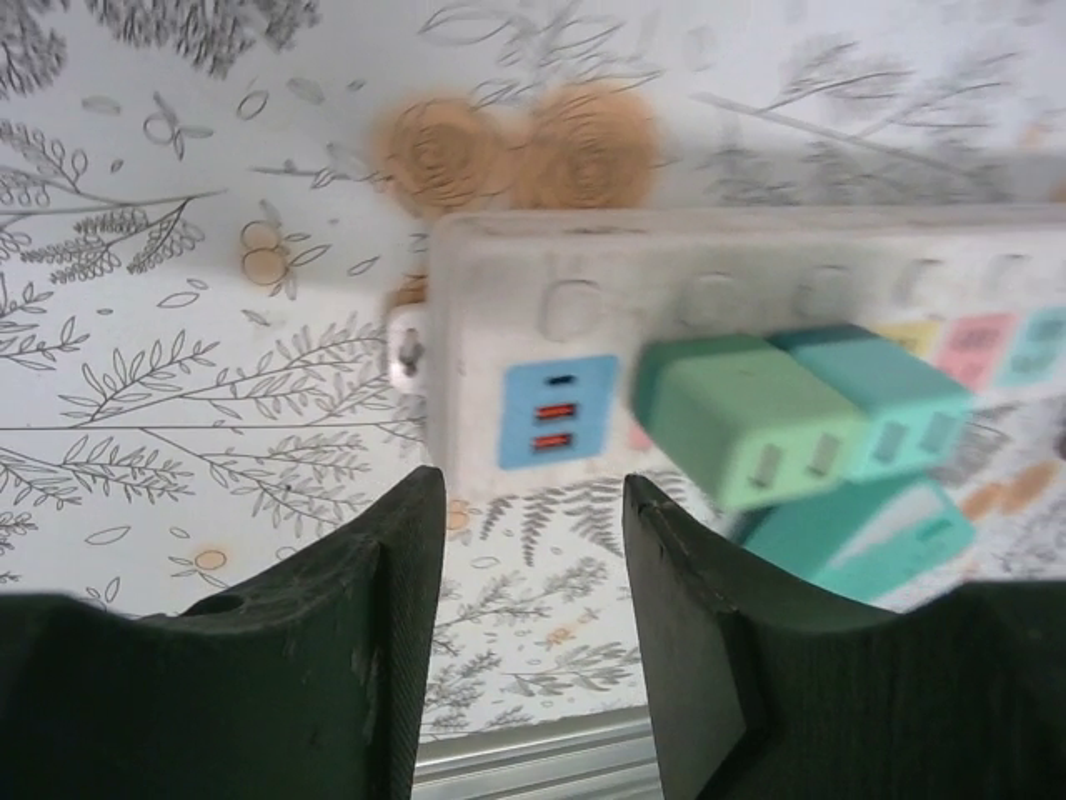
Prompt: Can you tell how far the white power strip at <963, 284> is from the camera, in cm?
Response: 22.0 cm

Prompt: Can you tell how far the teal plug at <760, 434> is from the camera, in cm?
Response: 14.9 cm

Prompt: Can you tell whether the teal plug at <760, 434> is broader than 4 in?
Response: nope

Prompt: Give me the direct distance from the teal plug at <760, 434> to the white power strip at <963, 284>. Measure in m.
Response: 0.128 m

